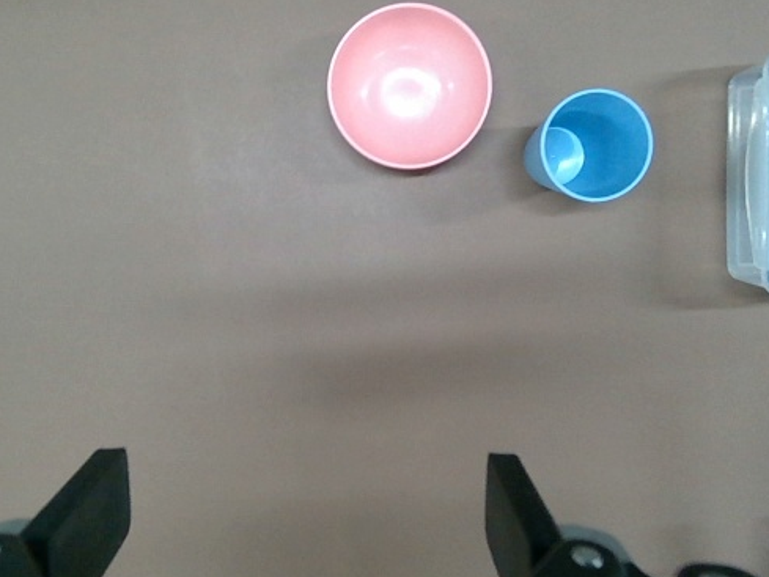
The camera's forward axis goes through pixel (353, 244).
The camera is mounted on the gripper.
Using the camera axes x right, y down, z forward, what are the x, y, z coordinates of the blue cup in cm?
21.0, -8.0, 54.0
